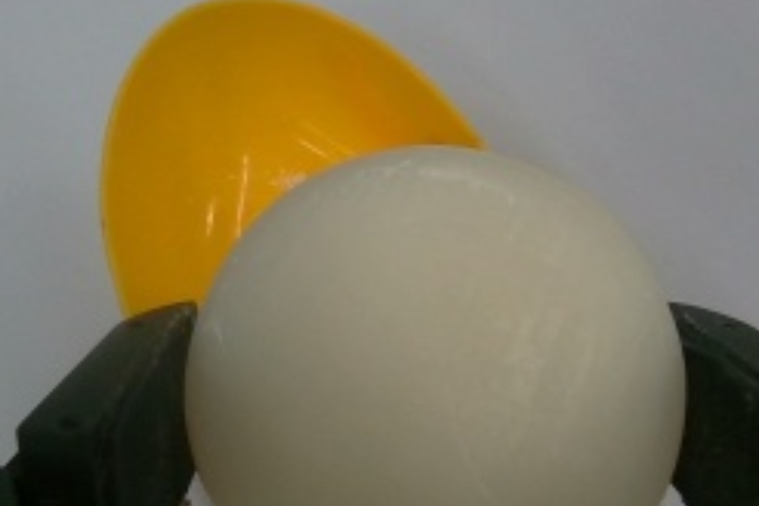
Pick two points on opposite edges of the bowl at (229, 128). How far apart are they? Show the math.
Real span ≈ 6.8 cm
Edges: (103, 203), (390, 46)
Span in pixels = √((390 − 103)² + (203 − 46)²) = 327 px
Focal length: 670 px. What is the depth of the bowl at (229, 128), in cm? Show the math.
Depth = focal length × real span ÷ span in pixels = 670 × 6.8 ÷ 327 = 13.9 cm
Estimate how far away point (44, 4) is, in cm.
20.2
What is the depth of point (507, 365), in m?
0.080
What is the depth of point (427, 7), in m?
0.195
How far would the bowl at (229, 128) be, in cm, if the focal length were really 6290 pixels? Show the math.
Depth = focal length × real span ÷ span in pixels = 6290 × 6.8 ÷ 327 = 130.8 cm
